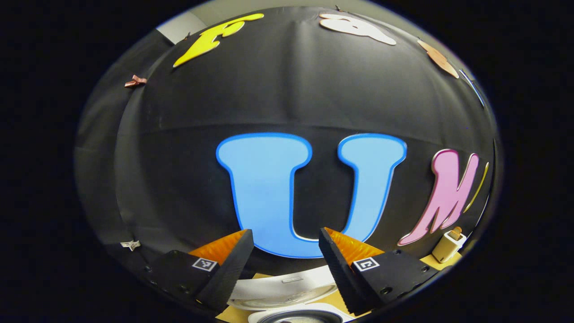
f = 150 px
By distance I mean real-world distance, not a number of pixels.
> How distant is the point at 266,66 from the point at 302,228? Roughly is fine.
35 centimetres
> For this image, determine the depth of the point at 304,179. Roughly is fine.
23 centimetres
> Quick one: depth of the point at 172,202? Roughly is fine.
30 centimetres
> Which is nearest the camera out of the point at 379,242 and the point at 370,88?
the point at 370,88
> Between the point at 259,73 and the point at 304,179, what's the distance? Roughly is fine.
23 centimetres
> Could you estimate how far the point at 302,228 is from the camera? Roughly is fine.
25 centimetres
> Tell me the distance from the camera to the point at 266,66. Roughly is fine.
20 centimetres
